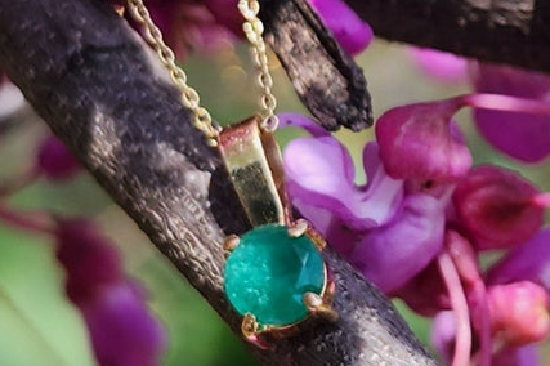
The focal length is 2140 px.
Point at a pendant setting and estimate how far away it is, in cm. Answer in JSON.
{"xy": [272, 244], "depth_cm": 12.4}
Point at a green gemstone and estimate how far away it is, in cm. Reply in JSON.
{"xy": [273, 275], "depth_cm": 12.3}
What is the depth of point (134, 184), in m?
0.128
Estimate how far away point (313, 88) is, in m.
0.134
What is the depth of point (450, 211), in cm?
13.9
